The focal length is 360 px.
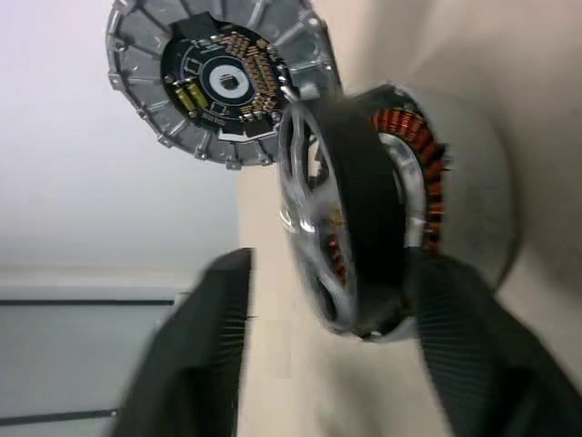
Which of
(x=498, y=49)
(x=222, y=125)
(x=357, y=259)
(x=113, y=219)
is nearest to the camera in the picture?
(x=357, y=259)

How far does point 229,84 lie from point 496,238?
0.114 meters

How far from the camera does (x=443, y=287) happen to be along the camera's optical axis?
0.261 feet

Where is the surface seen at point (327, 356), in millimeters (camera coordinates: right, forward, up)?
(25, 219, -83)

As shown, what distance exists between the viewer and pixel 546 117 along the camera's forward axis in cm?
9.4

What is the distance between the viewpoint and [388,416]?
0.154 m

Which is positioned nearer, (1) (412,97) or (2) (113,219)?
(1) (412,97)

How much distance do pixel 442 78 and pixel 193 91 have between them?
10.0 centimetres

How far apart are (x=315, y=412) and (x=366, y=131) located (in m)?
0.202

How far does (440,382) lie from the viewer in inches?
3.09

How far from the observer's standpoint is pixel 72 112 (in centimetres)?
80.8

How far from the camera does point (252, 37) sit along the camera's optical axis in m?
0.128

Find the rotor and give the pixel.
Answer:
(331,228)

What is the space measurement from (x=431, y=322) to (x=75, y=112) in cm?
93.1

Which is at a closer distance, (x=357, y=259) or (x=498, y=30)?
(x=357, y=259)

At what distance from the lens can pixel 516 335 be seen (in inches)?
2.68

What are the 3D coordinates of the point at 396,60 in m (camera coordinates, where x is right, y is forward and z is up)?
(0.050, 0.163, 0.073)

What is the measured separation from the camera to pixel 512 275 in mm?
101
